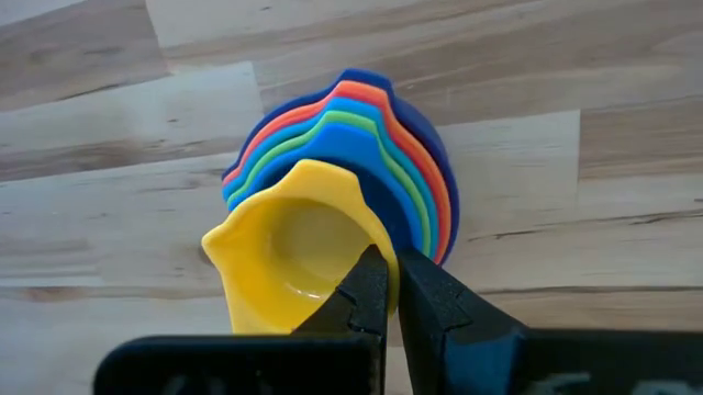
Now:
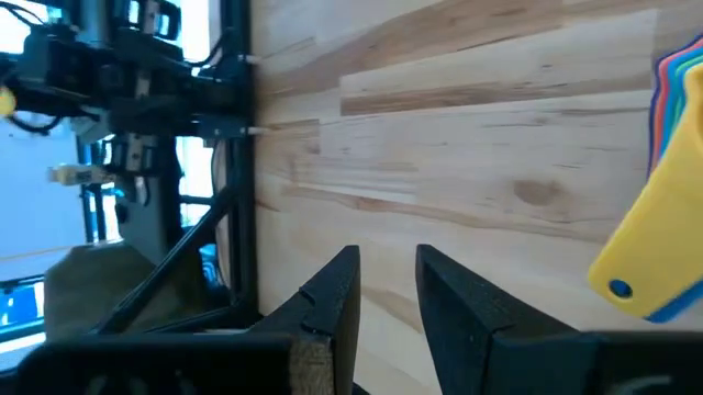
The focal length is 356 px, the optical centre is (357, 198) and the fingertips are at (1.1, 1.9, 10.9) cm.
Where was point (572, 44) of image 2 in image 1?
[188, 96]
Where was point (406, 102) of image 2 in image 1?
[31, 166]
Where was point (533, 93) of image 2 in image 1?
[172, 152]
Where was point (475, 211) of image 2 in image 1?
[171, 283]
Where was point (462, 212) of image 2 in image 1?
[160, 286]
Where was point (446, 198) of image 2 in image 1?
[136, 274]
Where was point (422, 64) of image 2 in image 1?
[24, 116]
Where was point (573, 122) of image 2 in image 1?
[221, 182]
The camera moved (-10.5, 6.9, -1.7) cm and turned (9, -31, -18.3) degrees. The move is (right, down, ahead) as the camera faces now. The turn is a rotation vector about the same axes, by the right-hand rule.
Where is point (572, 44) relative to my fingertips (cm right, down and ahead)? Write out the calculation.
Same point in image 1: (188, 96)
Lens distortion: small
With the camera's turn undone = (188, 96) rotated by (-9, 31, 18.3) degrees = (418, 147)
Parallax in x = 418 − 572 = -154 px
Pixels from centre = 418 − 357 = 61 px
Depth = (focal length × move right − pixels from centre × move ahead) ÷ parallax = (356 × (-10.5) − 61 × (-1.7)) ÷ (-154) = (-3738 − (-103.7)) ÷ (-154) = -3634.3 ÷ (-154) = 23.6 cm
Right of the camera ≈ 14.5 cm
Down from the camera ≈ -10.4 cm
Offset = (right, down, depth) − fingertips = (14.5, -10.4, 23.6) − (1.1, 1.9, 10.9) = (13.4, -12.3, 12.7) cm
If I closed now, would that point be between the fingertips? no
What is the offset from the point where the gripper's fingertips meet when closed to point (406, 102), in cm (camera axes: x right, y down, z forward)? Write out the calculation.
Same point in image 1: (31, 166)
Lens distortion: small
With the camera's turn undone = (31, 166) rotated by (-9, 31, 18.3) degrees = (295, 174)
Parallax in x = 295 − 406 = -111 px
Pixels from centre = 295 − 357 = -62 px
Depth = (focal length × move right − pixels from centre × move ahead) ÷ parallax = (356 × (-10.5) − (-62) × (-1.7)) ÷ (-111) = (-3738 − 105.4) ÷ (-111) = -3843.4 ÷ (-111) = 34.6 cm
Right of the camera = (x − centre x) × depth ÷ focal length = (406 − 357) × 34.6 ÷ 356 = 4.8 cm
Down from the camera = (y − centre y) × depth ÷ focal length = (102 − 198) × 34.6 ÷ 356 = -9.3 cm
Offset = (right, down, depth) − fingertips = (4.8, -9.3, 34.6) − (1.1, 1.9, 10.9) = (3.7, -11.2, 23.7) cm
If I closed now, would that point be between the fingertips? no
